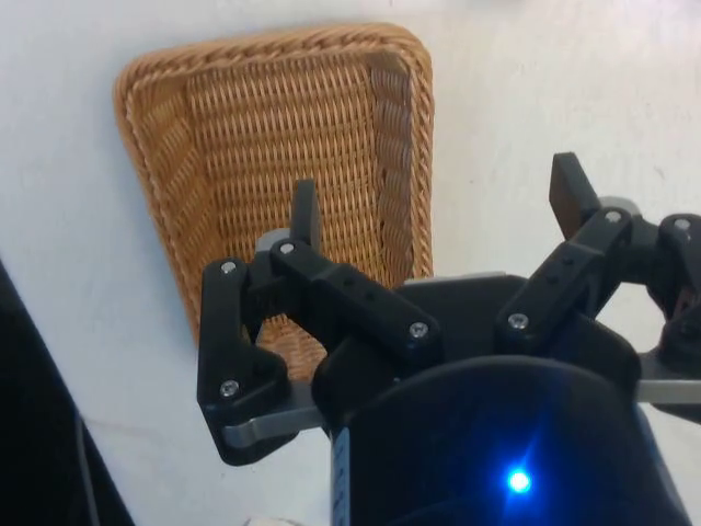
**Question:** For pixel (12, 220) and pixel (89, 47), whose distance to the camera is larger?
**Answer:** pixel (12, 220)

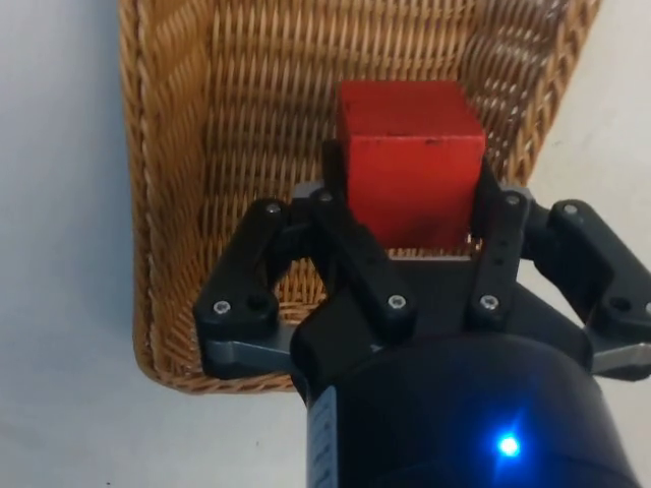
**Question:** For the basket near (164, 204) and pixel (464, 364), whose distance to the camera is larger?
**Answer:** basket near (164, 204)

